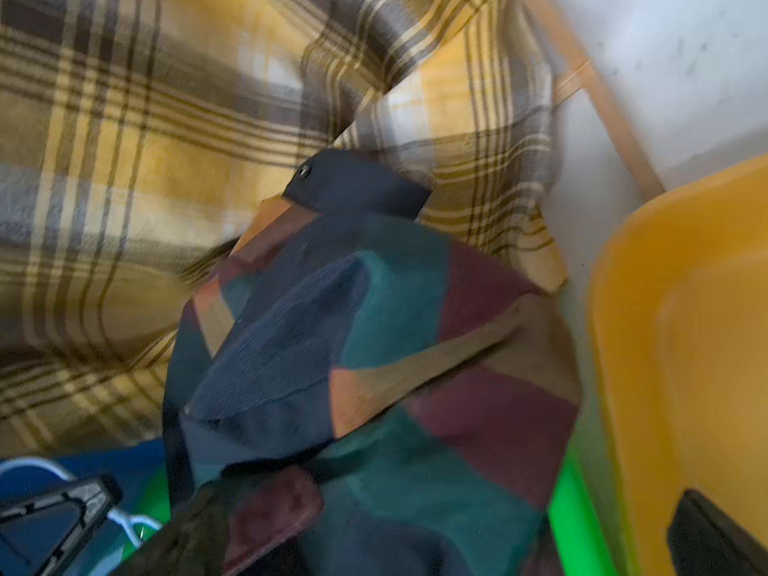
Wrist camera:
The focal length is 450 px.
Looking at the gripper, is the yellow tray at pixel (703, 250) off to its left or its right? Use a full sentence.
With respect to the fingers, the yellow tray at pixel (703, 250) is located on the right.
How far forward must the end effector still travel before its fingertips come level with the yellow tray at pixel (703, 250)? Use a full sentence.
Counting only the direction the gripper points, the yellow tray at pixel (703, 250) is ahead of the jaw tips by 14.0 centimeters.
